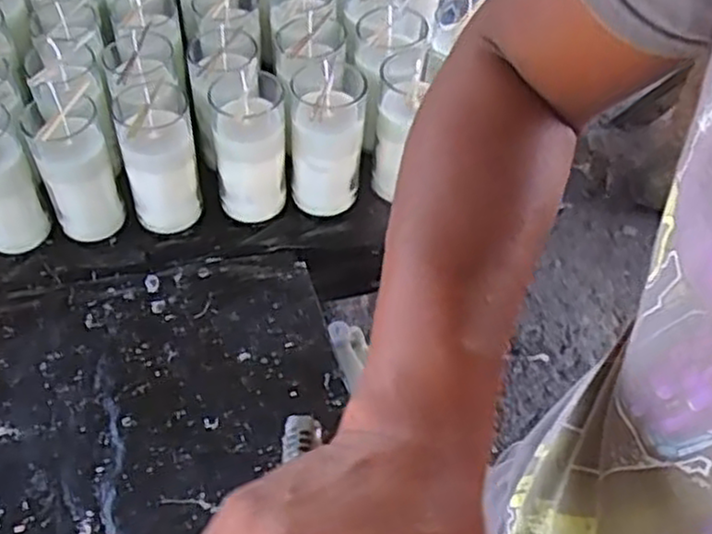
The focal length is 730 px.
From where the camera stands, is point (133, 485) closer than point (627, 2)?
No

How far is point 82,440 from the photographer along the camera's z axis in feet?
1.87

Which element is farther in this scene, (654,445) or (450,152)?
(450,152)

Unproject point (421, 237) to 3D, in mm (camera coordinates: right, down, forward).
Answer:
(27, -12, 325)

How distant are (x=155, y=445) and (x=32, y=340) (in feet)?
0.52

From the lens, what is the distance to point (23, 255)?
67.6 cm

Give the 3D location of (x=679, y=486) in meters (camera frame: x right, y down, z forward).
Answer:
(0.115, 0.080, 0.278)

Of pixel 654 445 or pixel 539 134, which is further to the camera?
pixel 539 134

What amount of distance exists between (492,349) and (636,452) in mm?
66

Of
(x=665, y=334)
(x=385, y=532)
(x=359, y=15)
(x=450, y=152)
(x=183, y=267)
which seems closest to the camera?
(x=385, y=532)

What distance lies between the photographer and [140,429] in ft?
1.90

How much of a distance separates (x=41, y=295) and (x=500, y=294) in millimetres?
480

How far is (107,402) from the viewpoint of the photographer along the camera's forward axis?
0.59 meters

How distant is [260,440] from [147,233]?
246mm

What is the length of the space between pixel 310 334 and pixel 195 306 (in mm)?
110

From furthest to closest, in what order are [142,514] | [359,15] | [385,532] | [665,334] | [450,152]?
1. [359,15]
2. [142,514]
3. [450,152]
4. [665,334]
5. [385,532]

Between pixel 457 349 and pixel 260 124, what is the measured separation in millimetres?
399

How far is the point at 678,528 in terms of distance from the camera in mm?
275

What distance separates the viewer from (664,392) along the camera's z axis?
0.28 meters

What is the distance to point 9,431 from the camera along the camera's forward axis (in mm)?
569

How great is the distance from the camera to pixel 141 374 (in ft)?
2.00

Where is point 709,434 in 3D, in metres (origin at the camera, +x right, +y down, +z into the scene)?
(0.120, 0.058, 0.267)

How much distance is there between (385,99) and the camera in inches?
27.08
